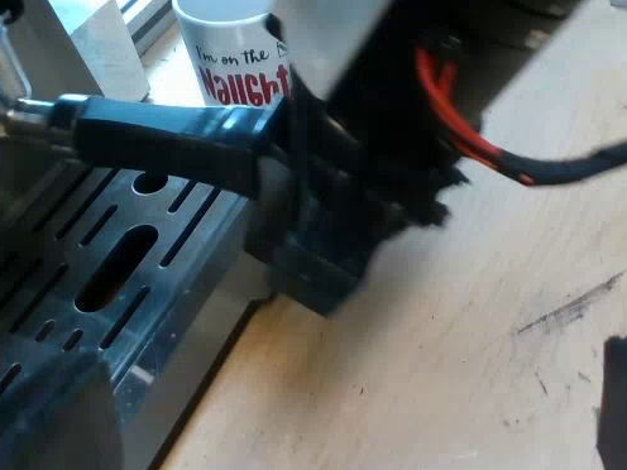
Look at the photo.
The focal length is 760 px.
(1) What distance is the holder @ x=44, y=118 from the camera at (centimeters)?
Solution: About 28.6 centimeters
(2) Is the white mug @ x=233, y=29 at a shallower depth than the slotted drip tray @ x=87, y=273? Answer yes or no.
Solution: No
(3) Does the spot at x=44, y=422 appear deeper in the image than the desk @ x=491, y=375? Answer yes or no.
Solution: No
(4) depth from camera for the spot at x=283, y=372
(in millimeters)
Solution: About 387 millimeters
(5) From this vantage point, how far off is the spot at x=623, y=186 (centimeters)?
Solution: About 43.8 centimeters
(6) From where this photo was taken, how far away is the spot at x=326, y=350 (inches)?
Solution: About 15.4 inches
